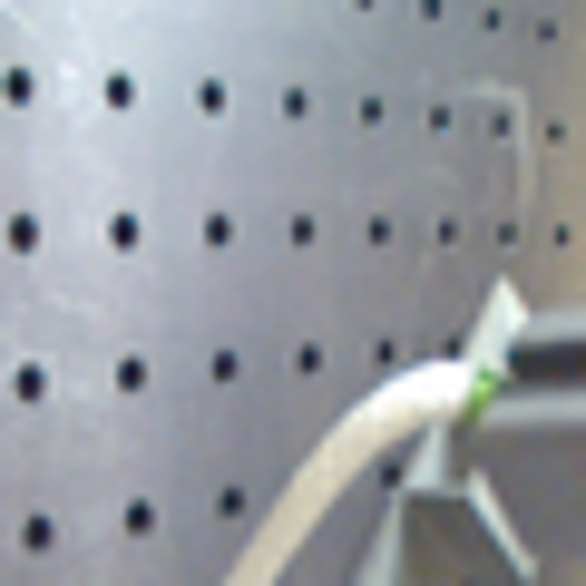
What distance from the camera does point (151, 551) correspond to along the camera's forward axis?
23.3 centimetres

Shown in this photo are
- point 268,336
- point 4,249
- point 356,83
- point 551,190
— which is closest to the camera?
point 4,249

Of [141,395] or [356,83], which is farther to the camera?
[356,83]

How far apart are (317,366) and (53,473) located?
0.076 metres

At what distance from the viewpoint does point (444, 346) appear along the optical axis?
28.9cm

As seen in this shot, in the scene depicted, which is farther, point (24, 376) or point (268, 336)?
point (268, 336)

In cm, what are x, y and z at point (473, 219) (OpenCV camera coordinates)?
(5.3, -1.6, 29.8)

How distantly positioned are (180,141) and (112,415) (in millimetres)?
52

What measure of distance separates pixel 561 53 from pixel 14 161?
0.609 ft

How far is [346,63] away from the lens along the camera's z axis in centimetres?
27.5

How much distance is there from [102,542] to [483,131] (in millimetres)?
148

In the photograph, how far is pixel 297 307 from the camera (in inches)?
10.28

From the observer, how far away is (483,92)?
30.4 centimetres

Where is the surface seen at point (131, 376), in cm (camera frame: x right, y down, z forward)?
(-3.9, 1.5, 25.0)

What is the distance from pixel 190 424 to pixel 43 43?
0.075 m

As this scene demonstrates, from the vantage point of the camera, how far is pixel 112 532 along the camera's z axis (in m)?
0.228

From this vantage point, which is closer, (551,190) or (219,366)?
(219,366)

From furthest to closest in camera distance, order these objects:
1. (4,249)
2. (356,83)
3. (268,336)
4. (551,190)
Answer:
(551,190) > (356,83) > (268,336) > (4,249)

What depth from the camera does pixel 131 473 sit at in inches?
9.14

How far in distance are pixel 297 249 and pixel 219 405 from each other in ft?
0.124

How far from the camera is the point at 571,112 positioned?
0.326 m

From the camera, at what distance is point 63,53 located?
0.229m

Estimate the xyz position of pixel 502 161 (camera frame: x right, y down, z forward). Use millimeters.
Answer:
(63, -30, 307)
